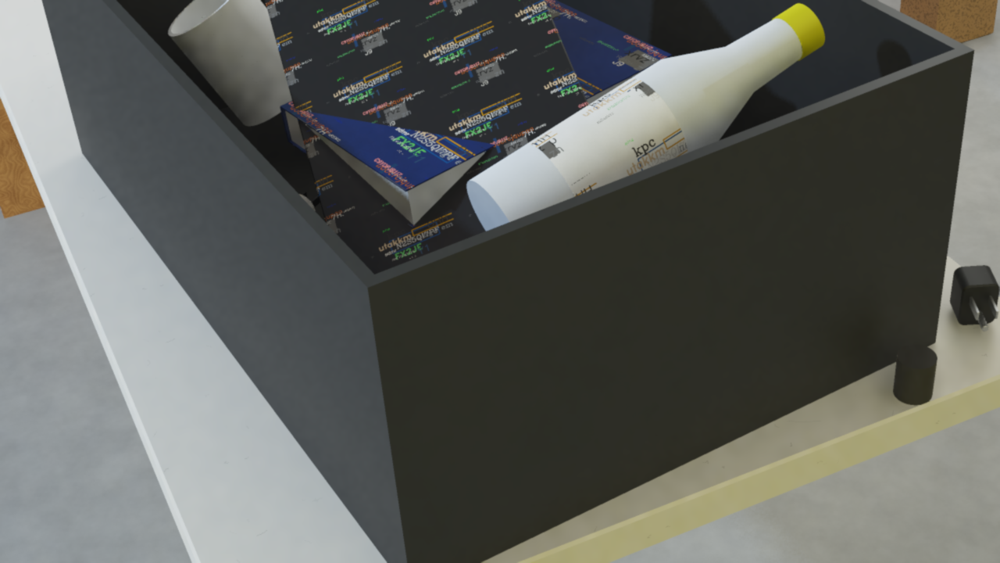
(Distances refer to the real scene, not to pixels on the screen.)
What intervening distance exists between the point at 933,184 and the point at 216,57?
0.551 m

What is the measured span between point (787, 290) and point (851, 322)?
7.3cm

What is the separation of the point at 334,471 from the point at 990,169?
163.7 centimetres

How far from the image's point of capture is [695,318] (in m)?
0.885

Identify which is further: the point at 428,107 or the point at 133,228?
the point at 133,228

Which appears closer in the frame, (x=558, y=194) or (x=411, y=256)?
(x=558, y=194)

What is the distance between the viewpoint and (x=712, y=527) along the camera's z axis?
1.746m

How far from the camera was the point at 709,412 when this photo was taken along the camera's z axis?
935 mm

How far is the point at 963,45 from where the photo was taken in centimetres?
90.2

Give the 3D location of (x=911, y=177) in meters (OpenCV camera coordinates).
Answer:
(0.249, -0.063, 0.925)

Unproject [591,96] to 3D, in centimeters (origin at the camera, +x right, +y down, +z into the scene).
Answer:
(5.9, -11.9, 98.4)

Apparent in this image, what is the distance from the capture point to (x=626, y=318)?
0.854 metres

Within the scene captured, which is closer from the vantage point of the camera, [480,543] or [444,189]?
[480,543]

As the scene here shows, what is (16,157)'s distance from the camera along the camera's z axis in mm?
2327

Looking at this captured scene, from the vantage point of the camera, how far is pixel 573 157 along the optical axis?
33.78 inches

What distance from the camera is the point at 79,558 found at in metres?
1.771

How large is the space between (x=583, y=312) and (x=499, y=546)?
15.7cm
